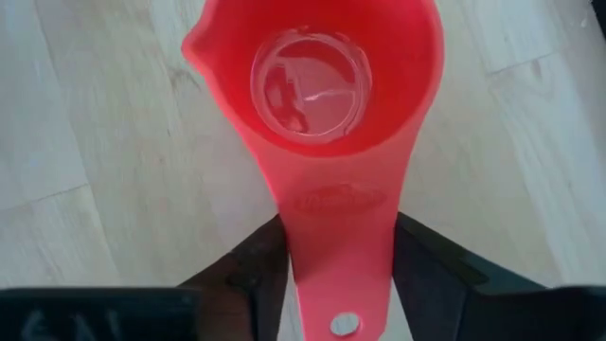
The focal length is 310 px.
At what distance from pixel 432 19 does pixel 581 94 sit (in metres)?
0.12

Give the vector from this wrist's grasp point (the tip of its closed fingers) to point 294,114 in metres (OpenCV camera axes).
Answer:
(-0.014, -0.041, 0.010)

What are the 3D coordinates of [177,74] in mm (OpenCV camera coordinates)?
(-58, -45, 140)

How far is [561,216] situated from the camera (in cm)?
14.6

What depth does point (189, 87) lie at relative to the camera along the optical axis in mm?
140

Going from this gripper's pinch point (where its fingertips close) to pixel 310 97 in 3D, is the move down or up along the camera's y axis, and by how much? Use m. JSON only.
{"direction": "up", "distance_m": 0.048}

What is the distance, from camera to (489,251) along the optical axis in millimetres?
142

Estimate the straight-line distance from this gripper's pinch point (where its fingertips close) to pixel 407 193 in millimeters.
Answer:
51

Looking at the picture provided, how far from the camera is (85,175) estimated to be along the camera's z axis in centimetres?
13.5

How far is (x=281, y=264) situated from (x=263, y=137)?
0.04 meters

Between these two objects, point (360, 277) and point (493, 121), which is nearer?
point (360, 277)

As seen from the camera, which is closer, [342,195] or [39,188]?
[342,195]

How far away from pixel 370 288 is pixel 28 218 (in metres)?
0.15

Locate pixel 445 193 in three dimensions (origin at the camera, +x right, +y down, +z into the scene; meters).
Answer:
(0.066, 0.010, 0.143)

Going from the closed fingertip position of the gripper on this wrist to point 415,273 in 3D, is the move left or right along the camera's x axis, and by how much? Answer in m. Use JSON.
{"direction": "right", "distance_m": 0.018}

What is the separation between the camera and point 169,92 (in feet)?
0.46

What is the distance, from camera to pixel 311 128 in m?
0.12

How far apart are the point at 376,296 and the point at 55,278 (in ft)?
0.44

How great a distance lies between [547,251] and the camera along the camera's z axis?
0.14 metres

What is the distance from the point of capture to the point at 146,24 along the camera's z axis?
141mm

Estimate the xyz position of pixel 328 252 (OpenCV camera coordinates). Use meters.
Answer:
(0.007, 0.025, 0.097)

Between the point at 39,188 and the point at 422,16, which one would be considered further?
the point at 39,188

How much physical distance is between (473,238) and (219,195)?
119 mm

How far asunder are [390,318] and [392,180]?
77 millimetres

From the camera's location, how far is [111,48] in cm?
13.9
